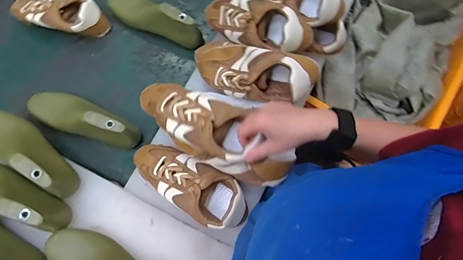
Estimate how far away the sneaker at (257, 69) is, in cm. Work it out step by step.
Edge pixels: (194, 59), (316, 82)
Real size across the view ~ 23.8 cm
Size in pixels = sqrt((316 - 194)**2 + (82 - 59)**2) = 124 px
Focal length ~ 300 px
Distance = focal length * real size / size in pixels = 300 * 23.8 / 124 = 57.6 cm
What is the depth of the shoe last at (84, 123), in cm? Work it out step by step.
Edge pixels: (27, 102), (141, 133)
Real size across the view ~ 23.9 cm
Size in pixels = sqrt((141 - 27)**2 + (133 - 102)**2) = 118 px
Distance = focal length * real size / size in pixels = 300 * 23.9 / 118 = 60.8 cm
